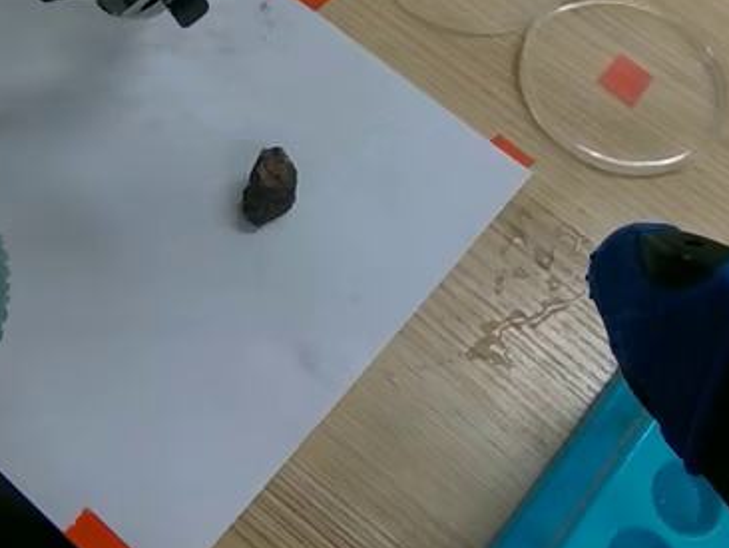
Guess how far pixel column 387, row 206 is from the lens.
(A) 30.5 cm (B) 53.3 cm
A
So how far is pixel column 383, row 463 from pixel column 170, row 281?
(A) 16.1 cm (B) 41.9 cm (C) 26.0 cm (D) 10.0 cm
D
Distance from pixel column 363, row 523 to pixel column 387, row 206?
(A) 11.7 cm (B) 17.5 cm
A
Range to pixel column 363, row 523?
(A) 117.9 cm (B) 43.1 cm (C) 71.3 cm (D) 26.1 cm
D
